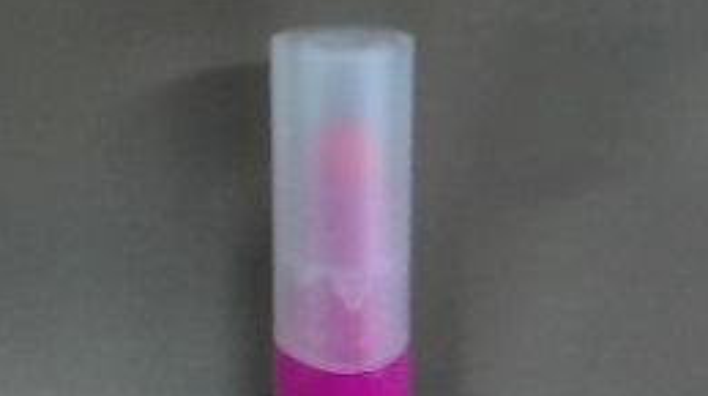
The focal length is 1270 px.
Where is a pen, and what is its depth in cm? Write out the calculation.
Pixel: (337, 83)
Opposite edges: (277, 356), (405, 356)
Span in the image = 405 - 277 = 128 px
Real span ≈ 1.4 cm
Depth = focal length · real span / span in the image = 1270 · 1.4 / 128 = 13.9 cm
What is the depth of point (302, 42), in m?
0.14
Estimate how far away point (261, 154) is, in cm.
15.7
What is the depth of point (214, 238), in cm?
16.0
